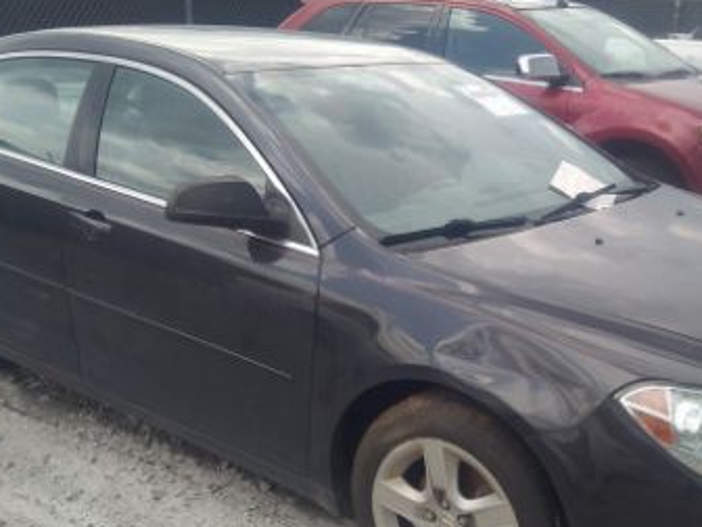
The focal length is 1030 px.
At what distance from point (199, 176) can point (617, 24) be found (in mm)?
5490

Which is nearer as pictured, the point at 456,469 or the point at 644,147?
the point at 456,469

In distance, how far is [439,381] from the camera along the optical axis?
2.80m

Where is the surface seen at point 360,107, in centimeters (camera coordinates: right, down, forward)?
(4, -54, 368)

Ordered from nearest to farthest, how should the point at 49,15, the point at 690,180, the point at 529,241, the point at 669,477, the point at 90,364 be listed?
the point at 669,477 → the point at 529,241 → the point at 90,364 → the point at 690,180 → the point at 49,15

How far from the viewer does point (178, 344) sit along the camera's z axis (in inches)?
138

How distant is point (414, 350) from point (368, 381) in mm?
195

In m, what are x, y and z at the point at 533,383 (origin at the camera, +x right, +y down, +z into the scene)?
(0.47, 0.31, 2.64)

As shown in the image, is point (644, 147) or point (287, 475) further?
point (644, 147)

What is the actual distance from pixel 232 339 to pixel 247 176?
1.72 ft

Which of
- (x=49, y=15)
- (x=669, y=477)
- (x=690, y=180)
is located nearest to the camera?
(x=669, y=477)

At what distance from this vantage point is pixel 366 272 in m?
3.02

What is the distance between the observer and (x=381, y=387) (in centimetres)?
298

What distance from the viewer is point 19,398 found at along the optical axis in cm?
468

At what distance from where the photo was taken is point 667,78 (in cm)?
731

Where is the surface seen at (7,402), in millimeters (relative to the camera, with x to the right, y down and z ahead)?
(-1516, 618, 4628)

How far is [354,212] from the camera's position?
319 centimetres

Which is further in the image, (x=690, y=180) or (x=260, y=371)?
(x=690, y=180)

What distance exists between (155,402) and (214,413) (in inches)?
12.4

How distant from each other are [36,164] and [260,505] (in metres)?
1.56

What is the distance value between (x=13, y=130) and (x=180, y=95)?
3.19ft

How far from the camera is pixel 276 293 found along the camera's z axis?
10.4ft

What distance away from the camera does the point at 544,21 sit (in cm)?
738
